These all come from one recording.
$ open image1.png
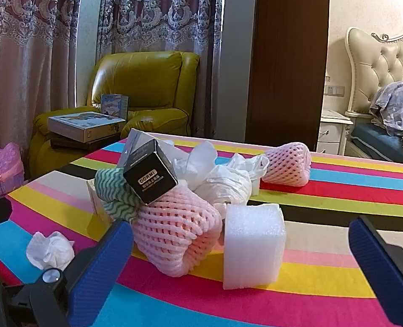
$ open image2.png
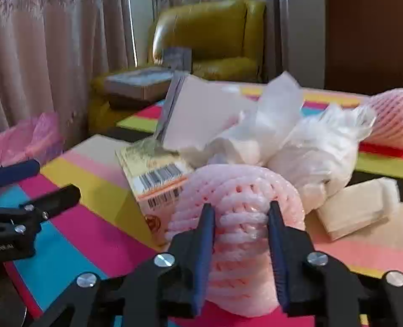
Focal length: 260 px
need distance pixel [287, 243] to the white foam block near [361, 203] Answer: Approximately 4.7 in.
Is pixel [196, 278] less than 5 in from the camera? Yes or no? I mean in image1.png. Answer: no
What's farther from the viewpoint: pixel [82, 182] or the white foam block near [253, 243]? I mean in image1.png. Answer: Pixel [82, 182] sits farther back.
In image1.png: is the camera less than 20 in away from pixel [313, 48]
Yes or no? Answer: no
